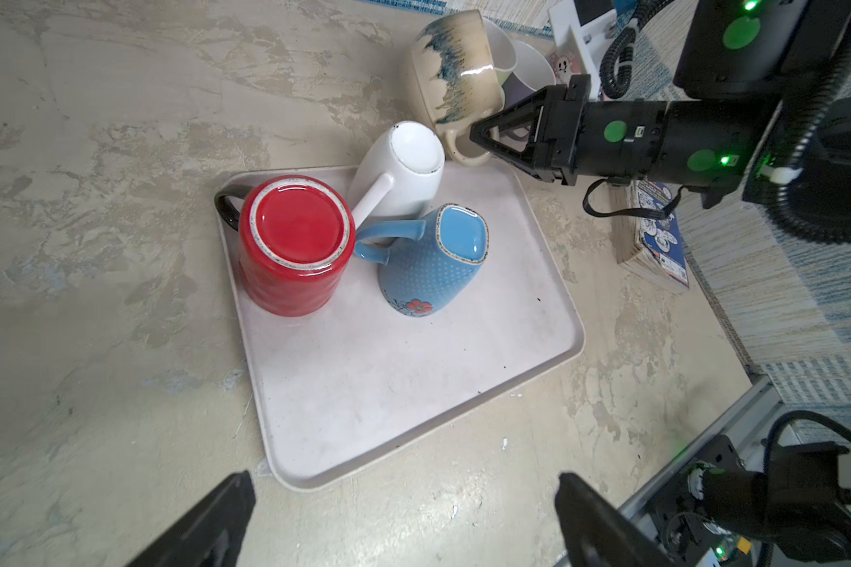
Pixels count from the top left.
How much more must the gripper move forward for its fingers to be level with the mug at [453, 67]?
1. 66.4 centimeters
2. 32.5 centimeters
2. 32.5 centimeters
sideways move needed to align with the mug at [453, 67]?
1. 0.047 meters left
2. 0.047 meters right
2. 0.047 meters right
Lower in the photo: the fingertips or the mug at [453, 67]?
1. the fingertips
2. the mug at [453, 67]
1. the fingertips
